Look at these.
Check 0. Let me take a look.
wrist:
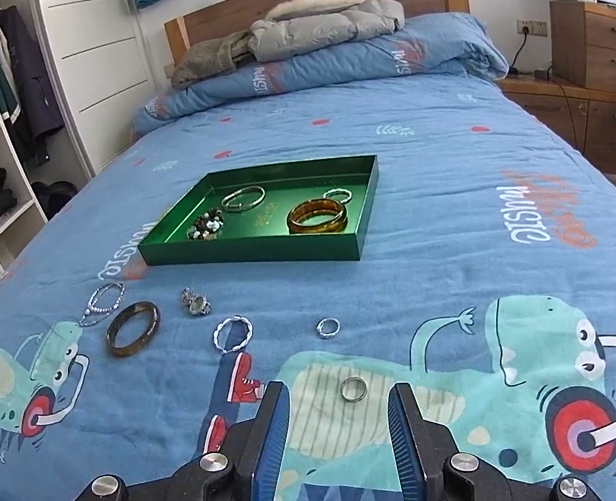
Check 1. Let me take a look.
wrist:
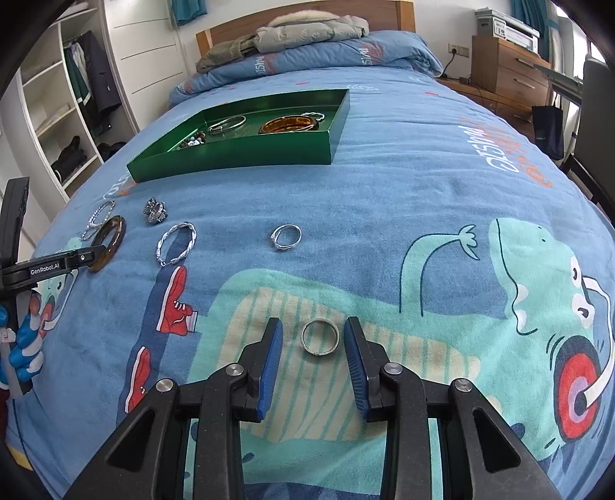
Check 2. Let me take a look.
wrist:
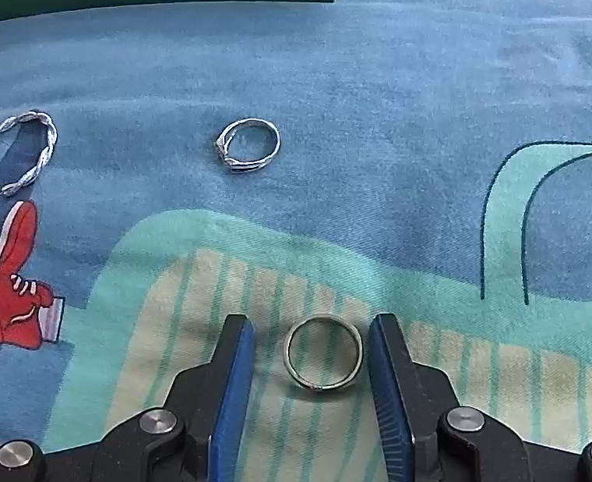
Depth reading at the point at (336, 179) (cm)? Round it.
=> Roughly 14 centimeters.
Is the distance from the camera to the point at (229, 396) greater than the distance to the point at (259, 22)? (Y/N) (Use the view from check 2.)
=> N
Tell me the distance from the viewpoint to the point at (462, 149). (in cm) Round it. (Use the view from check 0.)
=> I'd estimate 60 centimeters.
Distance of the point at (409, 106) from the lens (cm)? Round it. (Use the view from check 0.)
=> Depth: 90 centimeters.
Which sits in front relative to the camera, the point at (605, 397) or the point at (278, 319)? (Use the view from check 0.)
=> Should be the point at (605, 397).
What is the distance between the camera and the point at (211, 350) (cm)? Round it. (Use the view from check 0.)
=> 33 centimeters, roughly.
